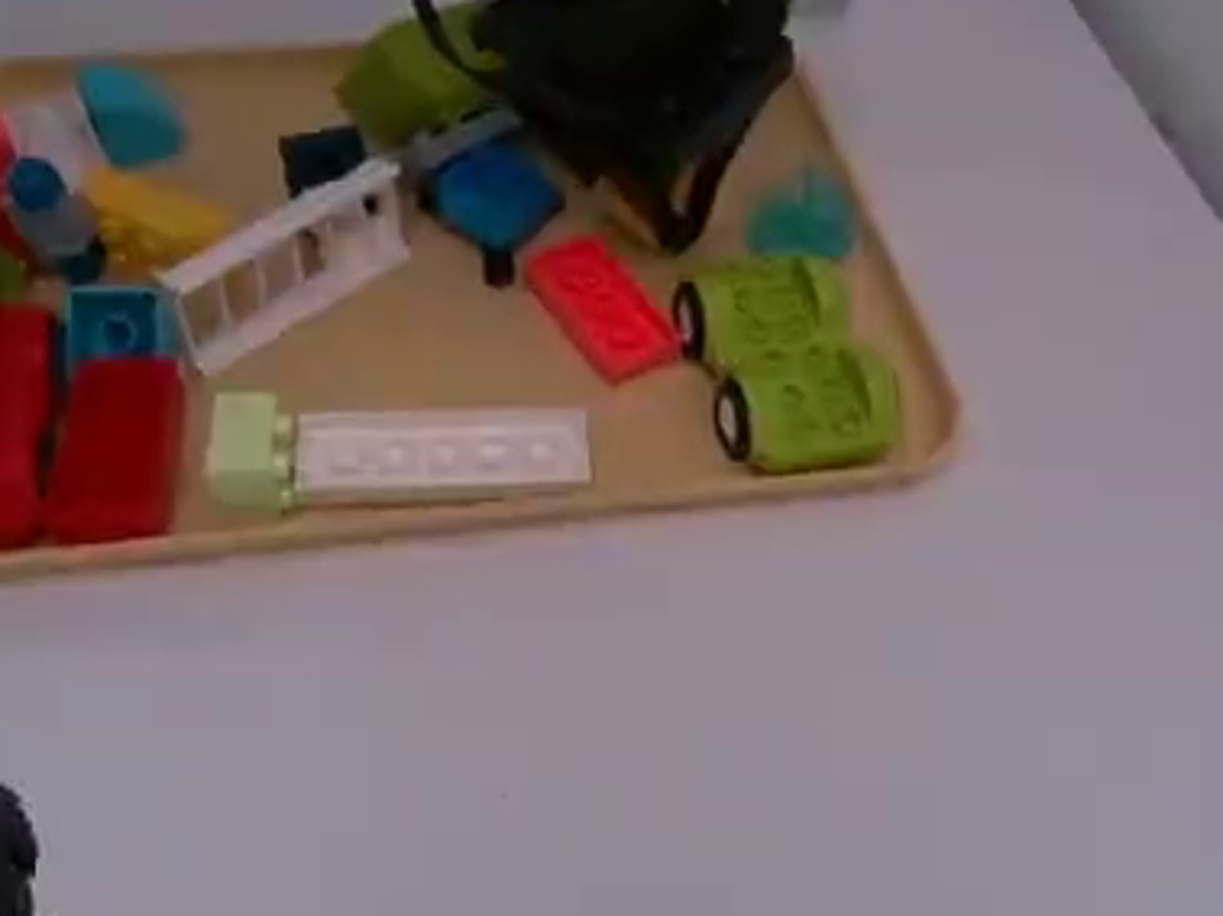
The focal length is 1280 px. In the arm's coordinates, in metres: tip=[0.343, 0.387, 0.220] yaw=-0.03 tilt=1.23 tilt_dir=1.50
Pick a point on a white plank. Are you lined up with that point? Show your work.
White plank: at (444, 451)
Where the gripper would land if lowered vertically: below the picture
Gap right in the picture ≈ -0.043 m
Gap up in the picture ≈ 0.236 m
Picture right, in the arm's axes = (cos(yaw), sin(yaw)) = (cos(-0.03), sin(-0.03)) = (1.000, -0.030)
Picture up, in the arm's axes = (-sin(yaw), cos(yaw)) = (0.030, 1.000)
Move = gap right * picture right + gap up * picture up = -0.043 * (1.000, -0.030) + 0.236 * (0.030, 1.000) = (-0.036, 0.237) m
Goal = tip + move = (0.343, 0.387) + (-0.036, 0.237) = (0.307, 0.624) m
Distance to move = sqrt((-0.036)^2 + 0.237^2) = 0.240 m
Lined up (within 0.02 m)? 0.240 >= 0.02, so no
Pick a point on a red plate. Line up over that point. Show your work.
Red plate: at (603, 312)
Where the gripper would land if lowered vertically: below the picture
Gap right in the picture ≈ 0.009 m
Gap up in the picture ≈ 0.306 m
Picture right, in the arm's axes = (cos(yaw), sin(yaw)) = (cos(-0.03), sin(-0.03)) = (1.000, -0.030)
Picture up, in the arm's axes = (-sin(yaw), cos(yaw)) = (0.030, 1.000)
Move = gap right * picture right + gap up * picture up = 0.009 * (1.000, -0.030) + 0.306 * (0.030, 1.000) = (0.018, 0.306) m
Goal = tip + move = (0.343, 0.387) + (0.018, 0.306) = (0.361, 0.693) m
Distance to move = sqrt(0.018^2 + 0.306^2) = 0.307 m
Lined up before moving (within 0.02 m)? 0.307 >= 0.02, so no
